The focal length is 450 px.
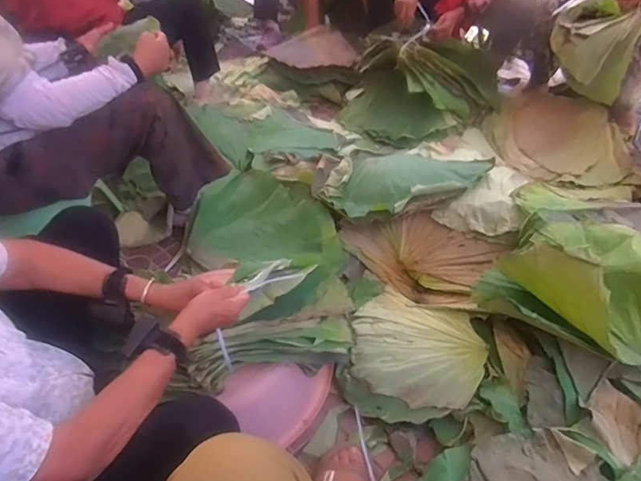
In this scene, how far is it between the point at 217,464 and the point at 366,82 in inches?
69.71

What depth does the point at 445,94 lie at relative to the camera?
5.590 ft

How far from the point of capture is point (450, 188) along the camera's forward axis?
1132 mm

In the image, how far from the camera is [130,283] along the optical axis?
0.801 metres

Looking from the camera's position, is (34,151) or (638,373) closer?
(638,373)

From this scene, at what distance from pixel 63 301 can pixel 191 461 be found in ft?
2.165

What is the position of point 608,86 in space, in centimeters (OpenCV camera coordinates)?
(92.8, -49.7, 140.2)

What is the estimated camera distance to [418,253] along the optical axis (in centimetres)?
114.2

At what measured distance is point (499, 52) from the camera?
1729 millimetres

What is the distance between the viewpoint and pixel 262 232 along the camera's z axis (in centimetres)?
132.8

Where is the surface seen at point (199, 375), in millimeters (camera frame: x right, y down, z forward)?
(-215, 243, 813)

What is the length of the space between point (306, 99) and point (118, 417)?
1.759 meters

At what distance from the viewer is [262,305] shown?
88.6 cm

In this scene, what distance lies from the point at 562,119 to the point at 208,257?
130.5cm

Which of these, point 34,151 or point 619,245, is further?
point 34,151

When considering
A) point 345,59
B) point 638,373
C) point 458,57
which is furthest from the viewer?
point 345,59

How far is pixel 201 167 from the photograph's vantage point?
1.322 meters

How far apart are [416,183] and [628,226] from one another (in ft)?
1.641

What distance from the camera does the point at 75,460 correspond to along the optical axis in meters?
0.546

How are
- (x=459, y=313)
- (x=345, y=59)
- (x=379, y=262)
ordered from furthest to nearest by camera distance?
(x=345, y=59) > (x=379, y=262) > (x=459, y=313)

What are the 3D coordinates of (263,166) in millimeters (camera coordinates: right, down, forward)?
(-184, -244, 1509)

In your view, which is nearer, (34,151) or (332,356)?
(332,356)

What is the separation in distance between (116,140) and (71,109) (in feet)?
0.420
